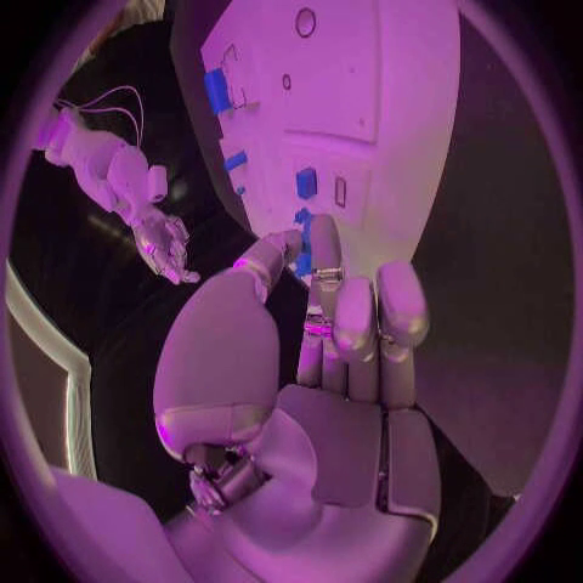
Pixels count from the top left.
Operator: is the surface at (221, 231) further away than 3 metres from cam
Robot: No
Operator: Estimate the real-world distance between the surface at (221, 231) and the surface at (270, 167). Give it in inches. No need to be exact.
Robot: Roughly 44 inches in a straight line.
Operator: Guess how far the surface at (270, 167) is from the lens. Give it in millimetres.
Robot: I'd estimate 194 millimetres.
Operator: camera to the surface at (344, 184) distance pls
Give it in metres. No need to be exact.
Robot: I'd say 0.12 metres.
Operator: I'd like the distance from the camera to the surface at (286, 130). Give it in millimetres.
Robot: About 139 millimetres.
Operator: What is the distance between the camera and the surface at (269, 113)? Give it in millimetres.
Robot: The depth is 141 millimetres.
